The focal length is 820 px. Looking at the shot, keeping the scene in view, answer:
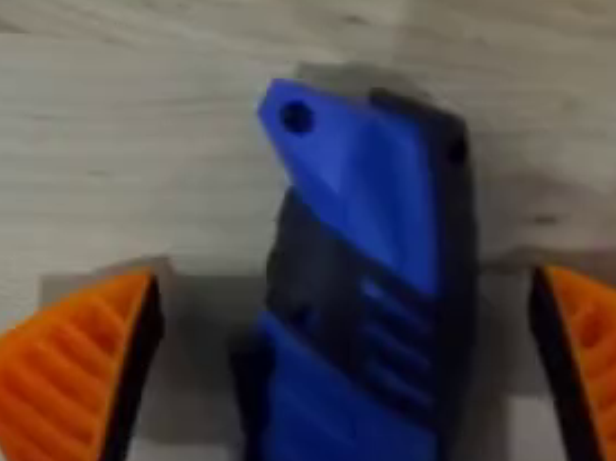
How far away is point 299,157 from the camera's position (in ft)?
0.572

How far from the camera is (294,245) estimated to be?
19.2 centimetres

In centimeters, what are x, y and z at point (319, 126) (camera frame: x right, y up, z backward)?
(0.2, 2.2, -17.6)

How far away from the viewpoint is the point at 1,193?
0.203m

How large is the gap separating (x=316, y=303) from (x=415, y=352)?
0.023m

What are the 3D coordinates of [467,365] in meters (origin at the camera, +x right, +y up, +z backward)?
(0.036, -0.031, -0.183)

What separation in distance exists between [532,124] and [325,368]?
76 mm

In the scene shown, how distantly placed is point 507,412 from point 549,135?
0.236 ft

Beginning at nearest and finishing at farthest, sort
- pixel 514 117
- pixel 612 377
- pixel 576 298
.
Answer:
pixel 612 377
pixel 576 298
pixel 514 117

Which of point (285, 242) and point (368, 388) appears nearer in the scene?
point (368, 388)

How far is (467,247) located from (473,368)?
0.034 m

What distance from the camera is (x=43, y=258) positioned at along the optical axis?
0.674ft

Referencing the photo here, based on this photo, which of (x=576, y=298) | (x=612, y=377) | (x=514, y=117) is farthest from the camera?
(x=514, y=117)

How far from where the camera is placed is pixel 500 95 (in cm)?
19.3

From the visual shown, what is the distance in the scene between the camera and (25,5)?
19.4 centimetres

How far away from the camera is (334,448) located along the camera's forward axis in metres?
0.174

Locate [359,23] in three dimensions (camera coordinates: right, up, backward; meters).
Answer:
(0.012, 0.048, -0.192)

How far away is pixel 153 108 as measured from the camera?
0.197 meters

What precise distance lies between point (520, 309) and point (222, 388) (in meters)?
0.079

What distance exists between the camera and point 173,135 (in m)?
0.198

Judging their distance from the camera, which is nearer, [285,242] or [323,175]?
[323,175]

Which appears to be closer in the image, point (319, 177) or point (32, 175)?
point (319, 177)
